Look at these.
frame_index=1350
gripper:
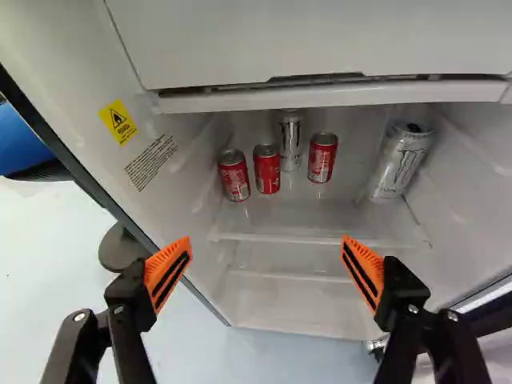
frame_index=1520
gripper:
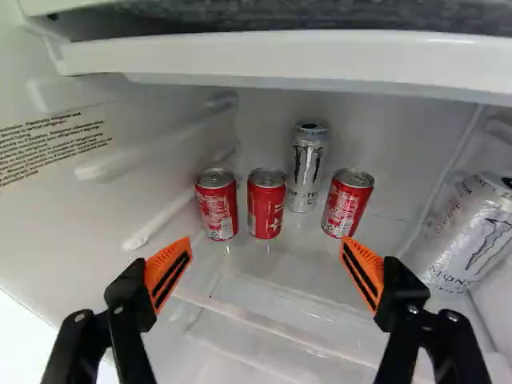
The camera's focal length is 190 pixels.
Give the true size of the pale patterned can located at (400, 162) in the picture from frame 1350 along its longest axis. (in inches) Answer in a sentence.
In real life, the pale patterned can located at (400, 162) in the picture from frame 1350 is about 5.8 inches long.
